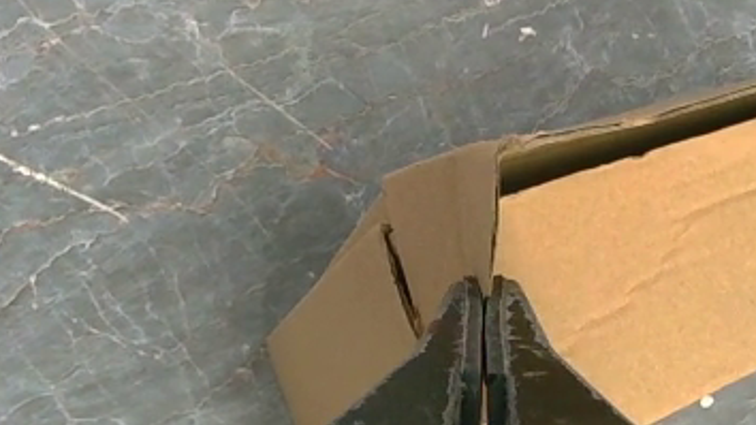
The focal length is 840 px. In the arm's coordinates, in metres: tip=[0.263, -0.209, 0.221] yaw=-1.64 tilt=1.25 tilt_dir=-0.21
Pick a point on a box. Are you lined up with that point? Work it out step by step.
Box: pixel (690, 238)
Spot straight below the gripper: (311, 399)
Offset right in the image ≈ 0.065 m
Offset up in the image ≈ 0.028 m
Image right, in the arm's axes = (cos(yaw), sin(yaw)) = (cos(-1.64), sin(-1.64)) = (-0.069, -0.998)
Image up, in the arm's axes = (-sin(yaw), cos(yaw)) = (0.998, -0.069)
Move = offset right * image right + offset up * image up = 0.065 * (-0.069, -0.998) + 0.028 * (0.998, -0.069) = (0.023, -0.067) m
Goal = tip + move = (0.263, -0.209) + (0.023, -0.067) = (0.286, -0.276) m
Length of the move = sqrt(0.023^2 + (-0.067)^2) = 0.071 m
Lined up (within 0.02 m)? 0.071 >= 0.02, so no
